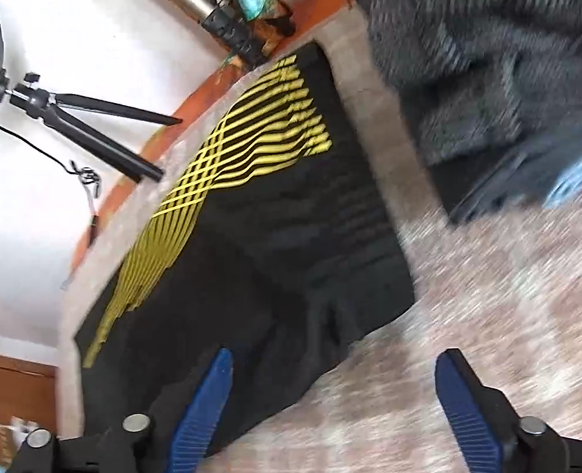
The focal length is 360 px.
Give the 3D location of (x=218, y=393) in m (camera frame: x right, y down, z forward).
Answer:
(-0.022, 0.045, 0.096)

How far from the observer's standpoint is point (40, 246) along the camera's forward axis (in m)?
0.661

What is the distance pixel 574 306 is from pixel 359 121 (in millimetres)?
141

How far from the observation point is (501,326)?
106mm

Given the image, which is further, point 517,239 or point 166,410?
point 517,239

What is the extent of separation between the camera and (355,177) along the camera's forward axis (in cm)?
16.6

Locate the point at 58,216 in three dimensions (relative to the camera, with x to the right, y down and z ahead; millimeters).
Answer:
(-448, -45, 583)

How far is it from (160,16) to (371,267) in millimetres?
344

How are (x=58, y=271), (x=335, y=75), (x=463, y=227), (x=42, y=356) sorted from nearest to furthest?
1. (x=463, y=227)
2. (x=335, y=75)
3. (x=58, y=271)
4. (x=42, y=356)

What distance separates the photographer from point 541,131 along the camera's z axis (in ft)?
0.234

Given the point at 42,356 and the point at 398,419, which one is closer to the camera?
the point at 398,419

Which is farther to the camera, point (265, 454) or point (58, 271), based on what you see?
point (58, 271)

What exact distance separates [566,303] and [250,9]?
0.913 ft

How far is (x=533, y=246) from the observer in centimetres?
10.6

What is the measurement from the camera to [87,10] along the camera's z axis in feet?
0.913

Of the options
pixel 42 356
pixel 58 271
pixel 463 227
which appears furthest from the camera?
pixel 42 356

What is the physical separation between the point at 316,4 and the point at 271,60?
7.5 cm

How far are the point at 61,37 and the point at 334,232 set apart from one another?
0.386m

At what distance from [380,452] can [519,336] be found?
0.071m

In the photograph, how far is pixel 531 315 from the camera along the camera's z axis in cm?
9.9

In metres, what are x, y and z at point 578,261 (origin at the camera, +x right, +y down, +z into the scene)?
(0.096, 0.007, 0.092)

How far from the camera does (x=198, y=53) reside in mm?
359

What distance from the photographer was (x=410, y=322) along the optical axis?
131 millimetres
